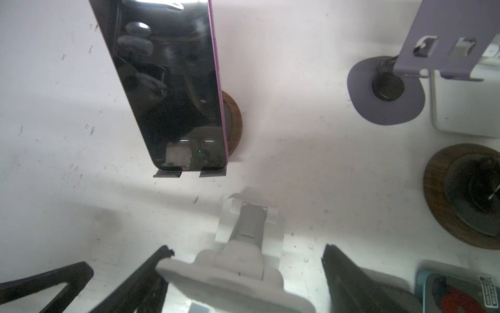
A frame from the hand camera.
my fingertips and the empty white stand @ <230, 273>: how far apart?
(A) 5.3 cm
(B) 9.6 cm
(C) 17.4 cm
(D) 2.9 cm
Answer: (D) 2.9 cm
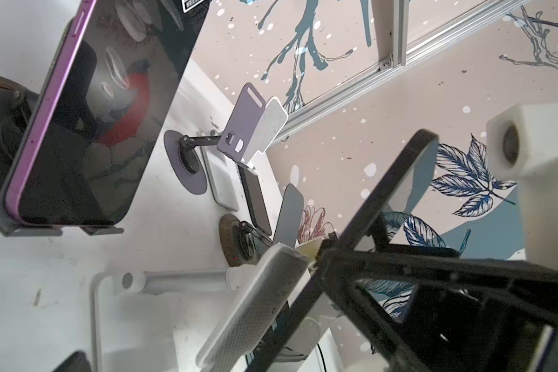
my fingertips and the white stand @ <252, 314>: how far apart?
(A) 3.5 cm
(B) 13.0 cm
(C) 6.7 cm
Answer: (C) 6.7 cm
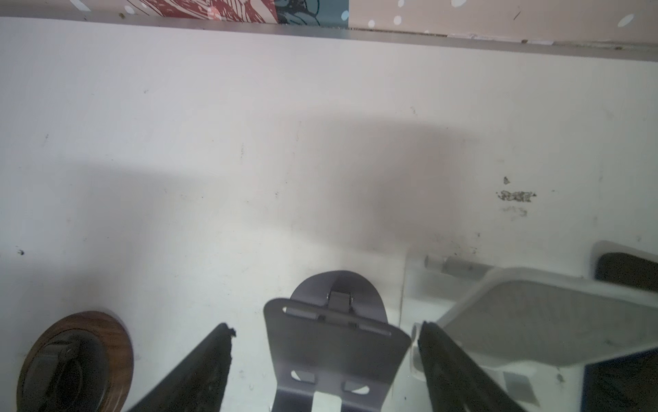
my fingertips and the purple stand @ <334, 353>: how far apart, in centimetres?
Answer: 1.3 cm
